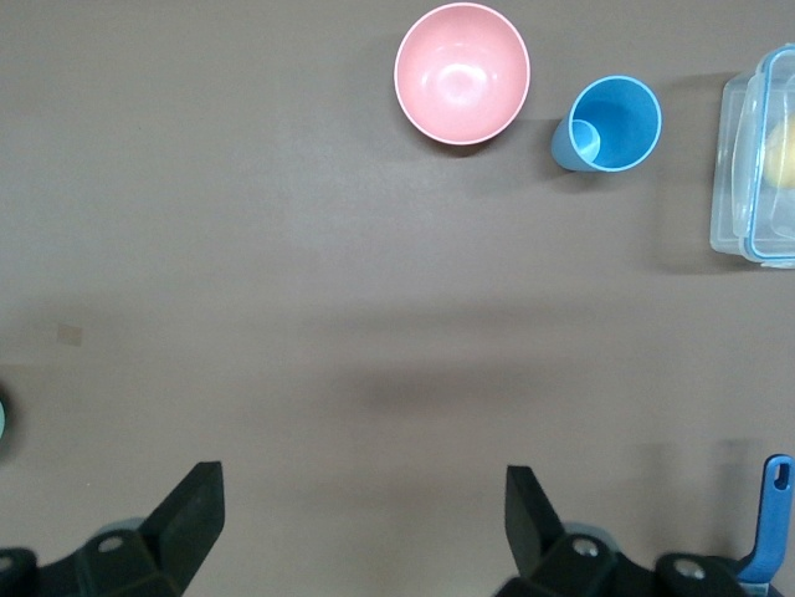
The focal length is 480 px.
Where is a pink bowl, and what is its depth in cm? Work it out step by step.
Position in the image: (462, 65)
Endpoints: (413, 122), (511, 24)
Span in the image = sqrt((511 - 413)^2 + (122 - 24)^2) = 139 px
Real span ≈ 13.5 cm
Depth = focal length * real span / span in the image = 480 * 13.5 / 139 = 46.6 cm
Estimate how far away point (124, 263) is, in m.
0.563
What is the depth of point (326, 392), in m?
0.580
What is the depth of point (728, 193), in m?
0.519
